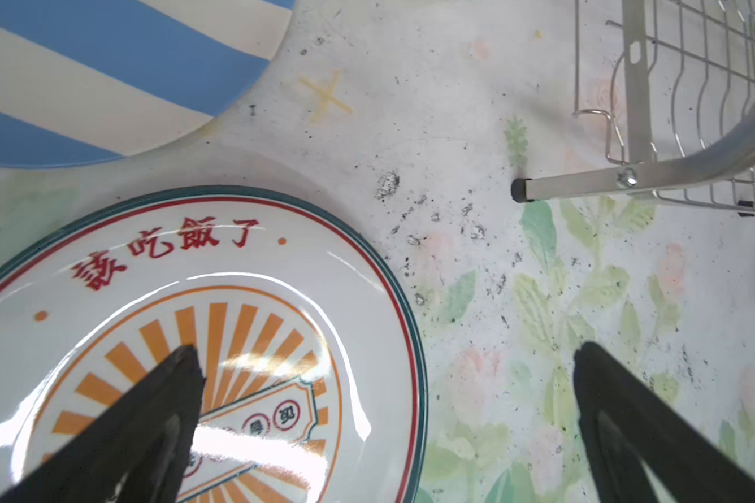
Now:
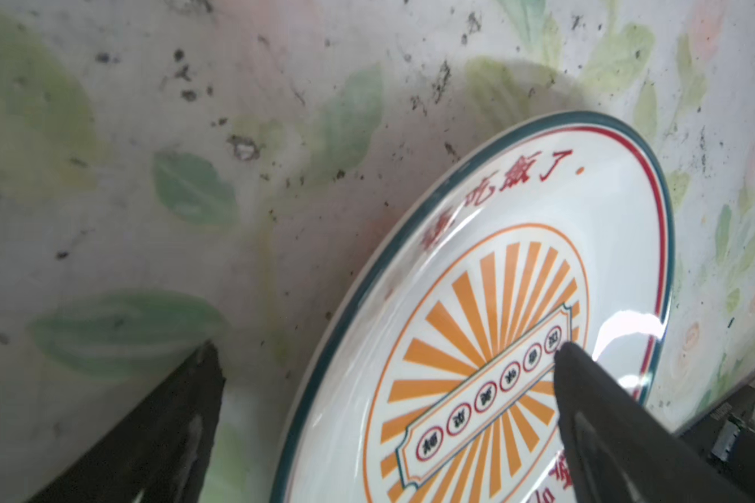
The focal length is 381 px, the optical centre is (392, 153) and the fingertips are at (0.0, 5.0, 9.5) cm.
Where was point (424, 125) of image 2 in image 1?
[492, 304]
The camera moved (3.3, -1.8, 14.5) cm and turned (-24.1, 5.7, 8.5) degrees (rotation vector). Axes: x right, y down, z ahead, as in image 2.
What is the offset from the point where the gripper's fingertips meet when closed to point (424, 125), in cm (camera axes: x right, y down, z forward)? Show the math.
Match in image 1: (492, 304)
Lens distortion: small
Without the rotation = (492, 304) rotated by (24.1, -5.7, -8.5) degrees = (455, 124)
Shift in x = 455 - 424 = 31 px
Pixels from centre = 455 - 392 = 63 px
Depth = (focal length * move right - pixels from centre * move ahead) / shift = (381 * 3.3 - 63 * 14.5) / 31 = (1257.3 - 913.5) / 31 = 343.8 / 31 = 11.1 cm
Right of the camera = (x - centre x) * depth / focal length = (424 - 392) * 11.1 / 381 = 0.9 cm
Down from the camera = (y - centre y) * depth / focal length = (125 - 153) * 11.1 / 381 = -0.8 cm
From the fingertips = (right, down, depth) - fingertips = (0.9, -0.8, 11.1) - (0.0, 5.0, 9.5) = (0.9, -5.8, 1.6) cm
Between the fingers? no
